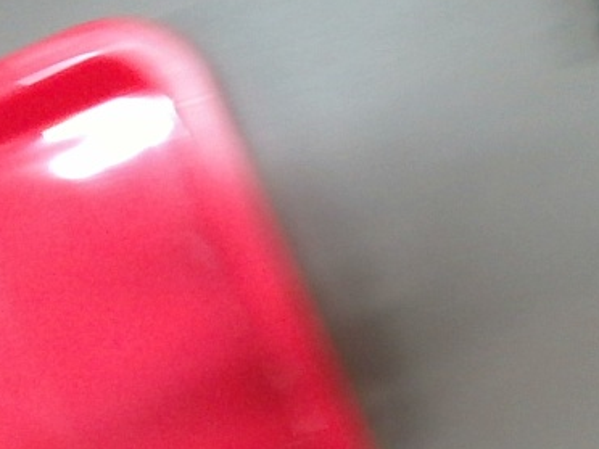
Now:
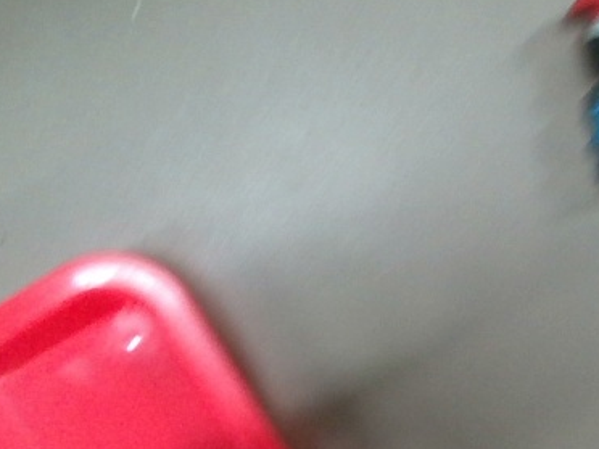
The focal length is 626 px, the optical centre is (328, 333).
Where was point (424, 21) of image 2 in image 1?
out of view
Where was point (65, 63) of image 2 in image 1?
out of view
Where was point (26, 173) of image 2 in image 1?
out of view
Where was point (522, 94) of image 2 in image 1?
out of view
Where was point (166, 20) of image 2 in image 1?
out of view
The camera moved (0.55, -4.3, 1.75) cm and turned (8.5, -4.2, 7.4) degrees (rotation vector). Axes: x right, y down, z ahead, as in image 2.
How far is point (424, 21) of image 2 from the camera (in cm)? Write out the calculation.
In image 1: out of view, so can't triangulate
Estimated depth ≈ 27.6 cm
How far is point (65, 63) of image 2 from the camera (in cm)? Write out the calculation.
In image 1: out of view, so can't triangulate
Estimated depth ≈ 27.2 cm
